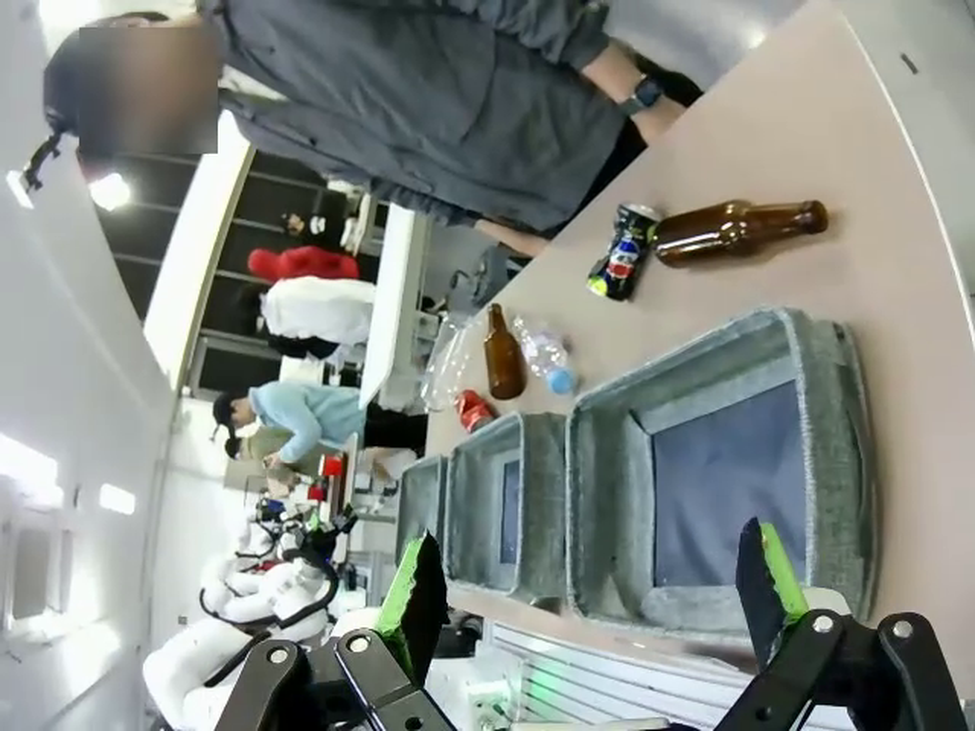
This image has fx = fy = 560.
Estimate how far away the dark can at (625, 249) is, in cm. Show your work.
True span: about 11.1 cm
Opposite edges: (605, 296), (644, 206)
Apparent span = sqrt((644 - 605)^2 + (296 - 206)^2) = 98 px
Depth = focal length * true span / apparent span = 560 * 11.1 / 98 = 63.4 cm
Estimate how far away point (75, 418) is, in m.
3.025
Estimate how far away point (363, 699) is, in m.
0.081
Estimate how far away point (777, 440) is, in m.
0.389
